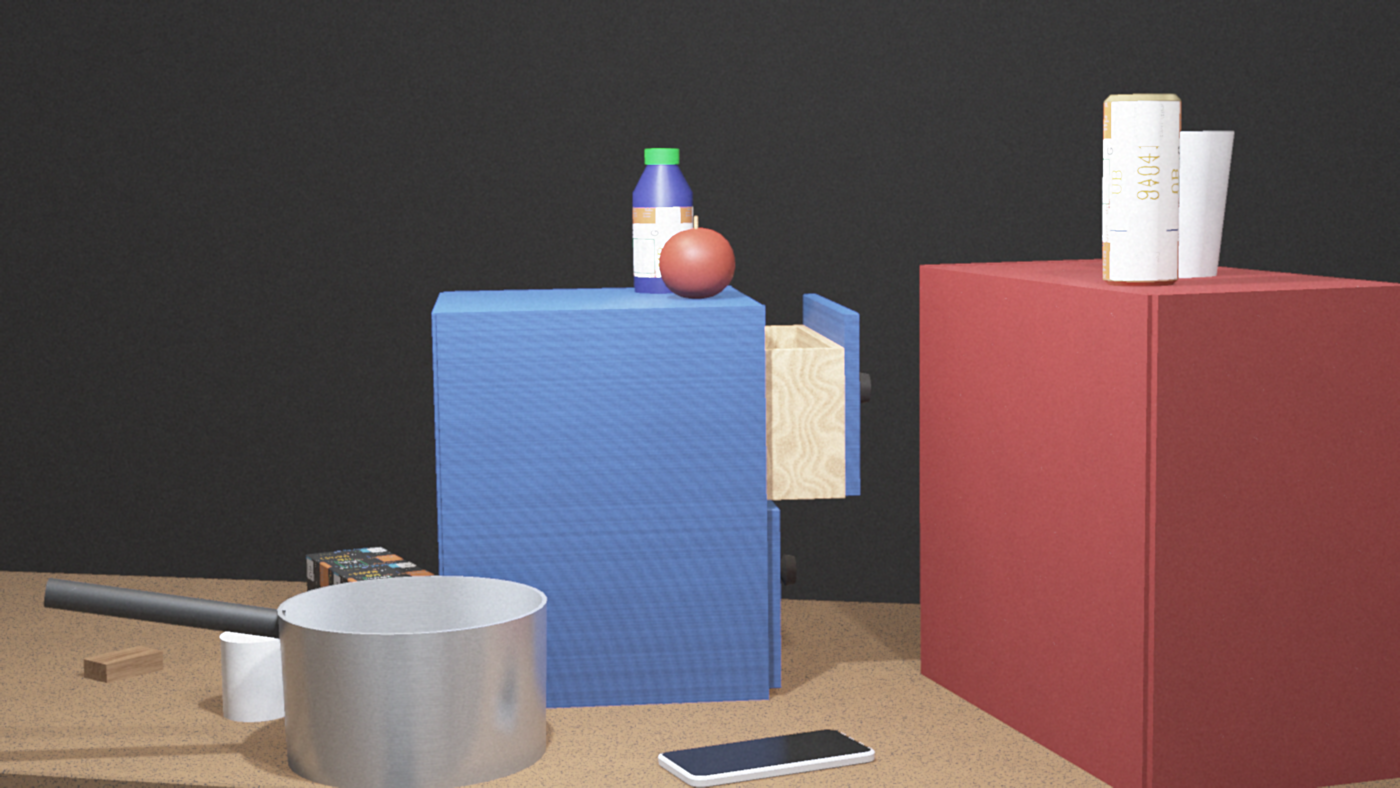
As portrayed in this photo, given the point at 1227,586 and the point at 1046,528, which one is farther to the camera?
the point at 1046,528

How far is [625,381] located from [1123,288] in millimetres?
422

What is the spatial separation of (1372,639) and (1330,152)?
2.89 meters

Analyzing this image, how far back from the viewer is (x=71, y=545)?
449.1 centimetres

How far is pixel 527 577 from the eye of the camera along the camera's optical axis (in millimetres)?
1681

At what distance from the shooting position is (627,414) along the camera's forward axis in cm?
167.3

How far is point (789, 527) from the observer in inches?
171.24

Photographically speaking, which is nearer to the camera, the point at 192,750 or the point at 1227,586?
the point at 1227,586

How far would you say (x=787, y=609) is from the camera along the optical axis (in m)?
2.04

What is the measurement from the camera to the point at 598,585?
1687 mm

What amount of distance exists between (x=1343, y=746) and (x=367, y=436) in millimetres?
3166

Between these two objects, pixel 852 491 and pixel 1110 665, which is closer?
pixel 1110 665

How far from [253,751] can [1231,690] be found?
725mm

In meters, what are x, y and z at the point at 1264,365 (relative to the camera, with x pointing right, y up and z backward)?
(0.382, 0.019, -1.410)

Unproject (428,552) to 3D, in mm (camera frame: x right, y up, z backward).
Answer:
(-577, -337, -4424)

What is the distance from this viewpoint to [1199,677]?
1.42m

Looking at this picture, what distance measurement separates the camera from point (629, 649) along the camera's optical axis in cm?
169.6
